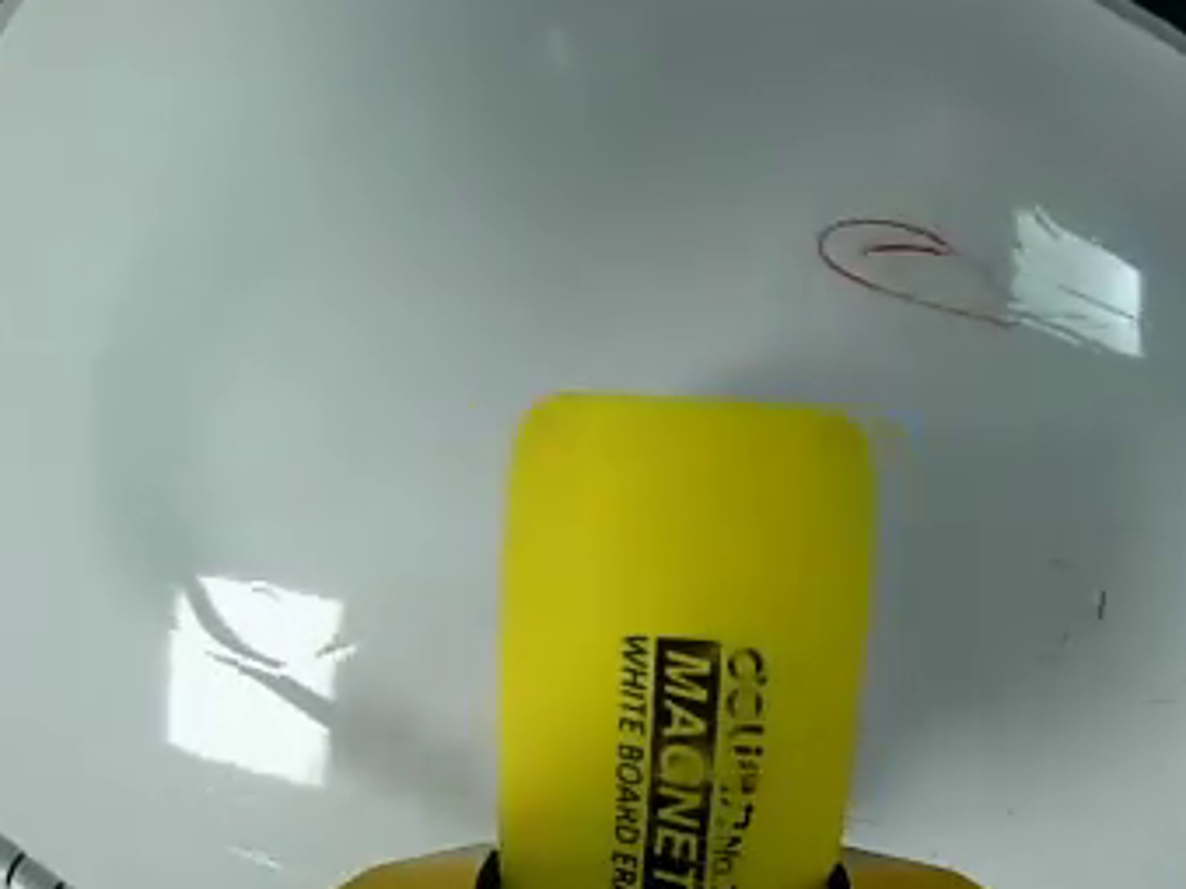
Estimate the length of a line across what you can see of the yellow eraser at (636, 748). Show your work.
Physical size ~ 4.3 cm
Edges: (502, 741), (848, 759)
Size in pixels = sqrt((848 - 502)**2 + (759 - 741)**2) = 346 px
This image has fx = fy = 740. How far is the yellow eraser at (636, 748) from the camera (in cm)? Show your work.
Distance = focal length * physical size / size in pixels = 740 * 4.3 / 346 = 9.2 cm
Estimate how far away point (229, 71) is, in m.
0.165
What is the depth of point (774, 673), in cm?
8.8
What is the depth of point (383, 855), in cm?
17.0
